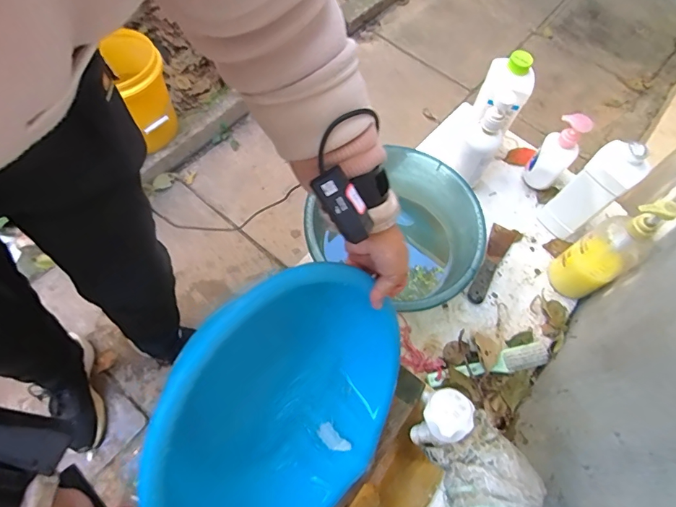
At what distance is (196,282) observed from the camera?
1.15 meters

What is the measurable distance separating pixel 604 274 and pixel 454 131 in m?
0.48

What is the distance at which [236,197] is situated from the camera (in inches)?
51.11

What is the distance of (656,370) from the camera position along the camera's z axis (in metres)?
0.43

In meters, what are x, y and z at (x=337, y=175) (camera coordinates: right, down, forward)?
(0.000, -0.071, 0.384)

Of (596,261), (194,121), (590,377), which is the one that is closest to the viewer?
(590,377)

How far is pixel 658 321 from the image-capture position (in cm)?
49.9

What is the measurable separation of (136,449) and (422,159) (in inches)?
36.12

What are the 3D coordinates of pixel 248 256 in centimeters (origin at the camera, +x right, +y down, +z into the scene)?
(-25.9, 0.7, 120.6)

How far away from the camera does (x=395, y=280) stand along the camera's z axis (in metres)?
0.47

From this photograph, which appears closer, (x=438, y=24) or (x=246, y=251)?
(x=246, y=251)

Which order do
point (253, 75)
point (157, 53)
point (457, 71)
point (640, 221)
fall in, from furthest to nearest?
point (457, 71) → point (157, 53) → point (640, 221) → point (253, 75)

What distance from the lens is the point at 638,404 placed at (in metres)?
0.42

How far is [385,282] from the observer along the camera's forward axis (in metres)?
0.47

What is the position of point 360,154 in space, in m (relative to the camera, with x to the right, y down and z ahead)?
(0.021, -0.095, 0.402)

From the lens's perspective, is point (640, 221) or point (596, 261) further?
point (596, 261)

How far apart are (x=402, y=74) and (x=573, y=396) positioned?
1.29 metres

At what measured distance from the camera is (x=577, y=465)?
0.44m

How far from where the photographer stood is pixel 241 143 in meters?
1.38

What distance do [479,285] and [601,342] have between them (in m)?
0.23

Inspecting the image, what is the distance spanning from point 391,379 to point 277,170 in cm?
90.4

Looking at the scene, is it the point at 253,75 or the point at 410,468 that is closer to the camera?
the point at 253,75

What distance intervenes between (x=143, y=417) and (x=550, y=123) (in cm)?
156.4
